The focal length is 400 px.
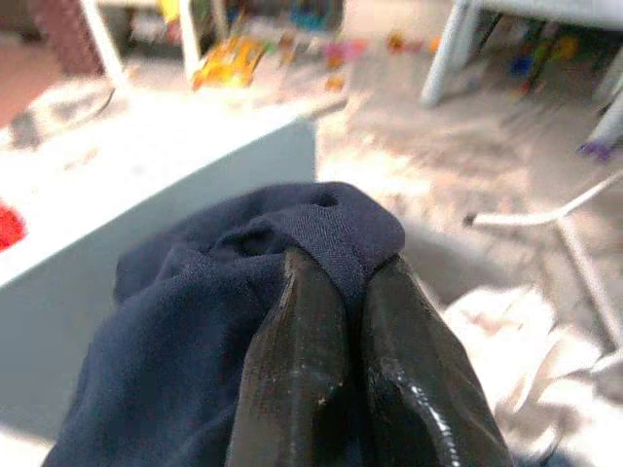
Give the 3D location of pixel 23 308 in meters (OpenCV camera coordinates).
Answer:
(-0.199, 0.053, 0.268)

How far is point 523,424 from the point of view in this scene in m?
0.26

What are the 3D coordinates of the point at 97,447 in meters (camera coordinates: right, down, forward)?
(-0.053, 0.053, 0.097)

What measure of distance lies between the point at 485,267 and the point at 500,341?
81mm

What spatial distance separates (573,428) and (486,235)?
3.168 ft

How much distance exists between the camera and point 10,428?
0.956 feet

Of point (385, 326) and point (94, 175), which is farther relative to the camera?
point (94, 175)

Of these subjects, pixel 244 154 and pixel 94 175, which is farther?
pixel 94 175

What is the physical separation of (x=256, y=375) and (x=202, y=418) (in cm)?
4.6

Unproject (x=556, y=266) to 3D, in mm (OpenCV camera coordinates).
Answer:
(671, 92, 1066)

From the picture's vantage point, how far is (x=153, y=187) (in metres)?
0.32

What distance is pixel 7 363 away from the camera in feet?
0.89

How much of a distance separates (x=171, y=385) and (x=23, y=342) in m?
0.25

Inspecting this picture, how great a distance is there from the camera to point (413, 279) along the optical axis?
2.97 inches

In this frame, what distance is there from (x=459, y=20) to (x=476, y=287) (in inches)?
54.26

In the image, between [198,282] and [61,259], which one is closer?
[198,282]

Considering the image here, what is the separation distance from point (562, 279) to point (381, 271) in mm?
1167

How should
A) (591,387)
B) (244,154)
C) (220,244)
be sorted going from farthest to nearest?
1. (244,154)
2. (591,387)
3. (220,244)

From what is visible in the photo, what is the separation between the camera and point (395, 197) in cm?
124.0

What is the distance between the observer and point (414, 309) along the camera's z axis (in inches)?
2.62

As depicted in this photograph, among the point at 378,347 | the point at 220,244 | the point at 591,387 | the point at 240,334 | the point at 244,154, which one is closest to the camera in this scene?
the point at 378,347

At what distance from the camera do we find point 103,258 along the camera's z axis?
30.0cm

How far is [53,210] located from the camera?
1160 millimetres
